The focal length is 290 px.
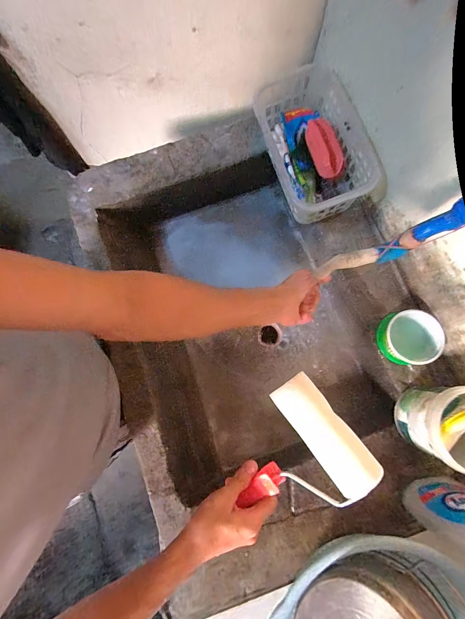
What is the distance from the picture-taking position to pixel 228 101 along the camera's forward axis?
767mm

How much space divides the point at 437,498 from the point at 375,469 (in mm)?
242

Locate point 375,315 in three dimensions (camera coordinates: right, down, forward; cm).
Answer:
(28.2, 1.2, 58.1)

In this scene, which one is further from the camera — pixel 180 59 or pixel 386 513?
pixel 180 59

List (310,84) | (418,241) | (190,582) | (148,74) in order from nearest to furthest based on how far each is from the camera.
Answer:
(418,241) → (190,582) → (310,84) → (148,74)

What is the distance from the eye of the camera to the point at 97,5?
1.765 ft

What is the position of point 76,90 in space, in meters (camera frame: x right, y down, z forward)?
(-0.413, -0.580, 0.777)

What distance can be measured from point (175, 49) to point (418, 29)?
0.49 m

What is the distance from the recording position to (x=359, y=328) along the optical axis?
60.9 centimetres

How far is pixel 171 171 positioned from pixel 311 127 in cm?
31.3

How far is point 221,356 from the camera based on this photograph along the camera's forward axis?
0.69m

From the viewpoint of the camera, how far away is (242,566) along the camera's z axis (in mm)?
493

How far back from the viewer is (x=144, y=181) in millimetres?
644

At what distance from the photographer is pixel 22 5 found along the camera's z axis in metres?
0.57

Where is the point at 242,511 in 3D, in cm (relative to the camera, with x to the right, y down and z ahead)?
(1.2, 24.5, 35.6)

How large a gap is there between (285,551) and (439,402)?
352 millimetres

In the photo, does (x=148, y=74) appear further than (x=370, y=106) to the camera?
Yes

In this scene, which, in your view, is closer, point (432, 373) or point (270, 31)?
point (432, 373)

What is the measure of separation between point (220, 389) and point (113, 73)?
2.627 ft

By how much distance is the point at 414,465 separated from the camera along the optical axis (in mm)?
517

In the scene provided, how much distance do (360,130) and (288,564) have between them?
76.9 centimetres

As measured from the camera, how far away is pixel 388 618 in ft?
1.09

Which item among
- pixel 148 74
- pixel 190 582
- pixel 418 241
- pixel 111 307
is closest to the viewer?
pixel 111 307
